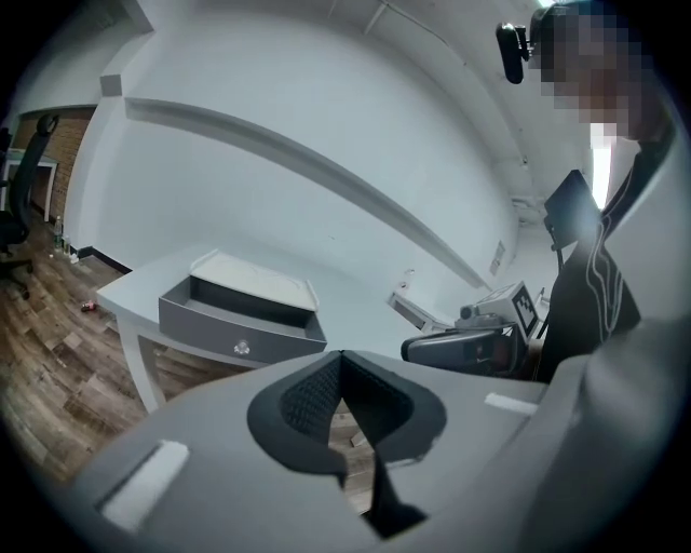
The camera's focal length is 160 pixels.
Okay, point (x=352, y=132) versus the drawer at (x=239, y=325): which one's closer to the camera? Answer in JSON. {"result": "drawer at (x=239, y=325)"}
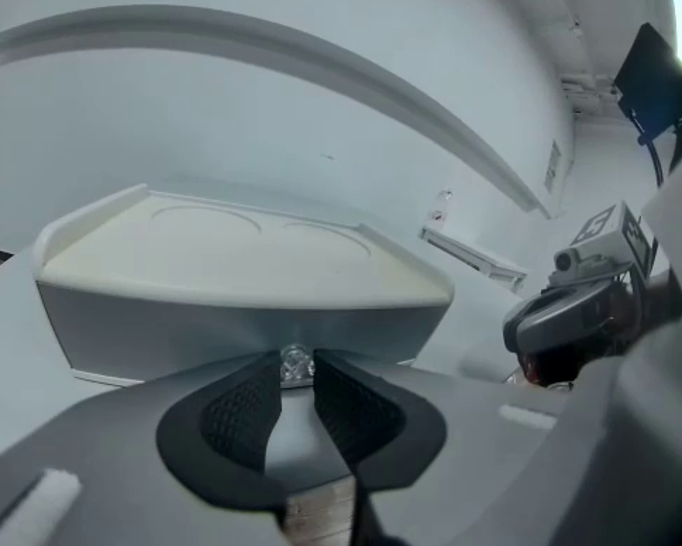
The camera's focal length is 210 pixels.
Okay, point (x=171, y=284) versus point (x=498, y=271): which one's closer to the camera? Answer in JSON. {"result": "point (x=171, y=284)"}
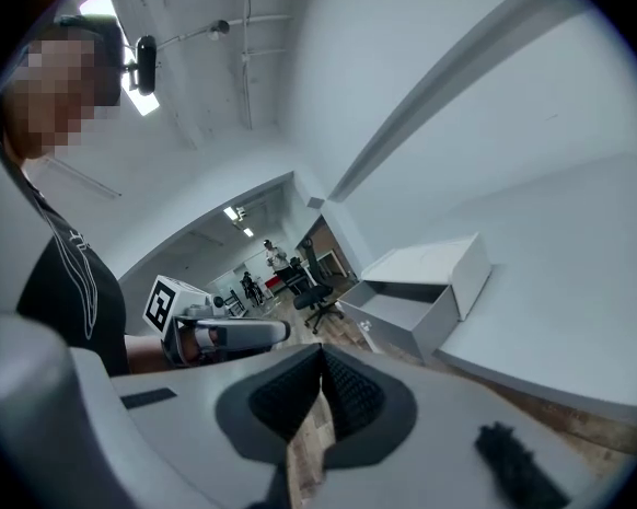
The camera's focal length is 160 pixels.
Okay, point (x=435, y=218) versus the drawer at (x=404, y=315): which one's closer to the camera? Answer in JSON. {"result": "drawer at (x=404, y=315)"}
